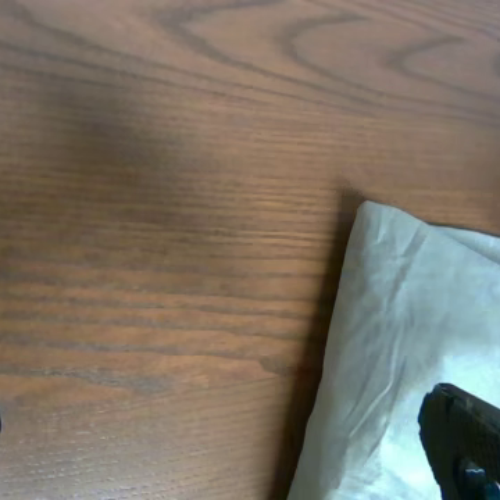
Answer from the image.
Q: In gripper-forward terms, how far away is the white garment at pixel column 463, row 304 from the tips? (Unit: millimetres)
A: 129 mm.
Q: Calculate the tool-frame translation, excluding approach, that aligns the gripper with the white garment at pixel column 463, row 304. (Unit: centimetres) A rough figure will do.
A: Move 13 cm right and 6 cm down.
